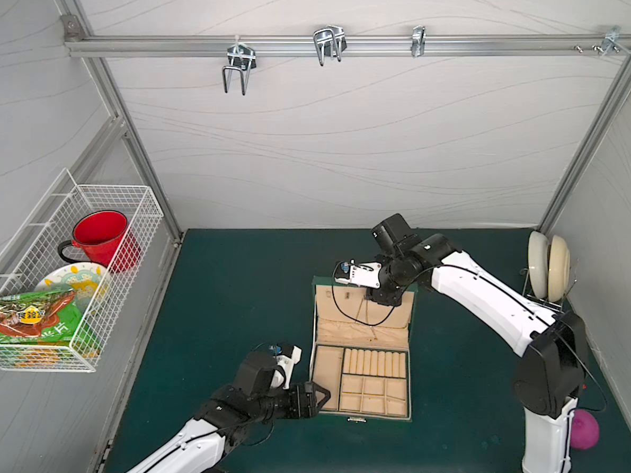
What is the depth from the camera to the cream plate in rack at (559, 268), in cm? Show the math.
Edges: (559, 235), (559, 300)
Real size: about 16.3 cm
Size in the image = 300 - 235 = 65 px
Focal length: about 390 px
Distance = focal length * real size / size in the image = 390 * 16.3 / 65 = 97.8 cm
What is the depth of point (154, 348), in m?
0.980
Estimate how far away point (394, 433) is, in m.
0.829
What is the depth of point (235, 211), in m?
1.196
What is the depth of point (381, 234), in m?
0.708
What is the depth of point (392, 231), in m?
0.686
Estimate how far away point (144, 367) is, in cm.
95.0
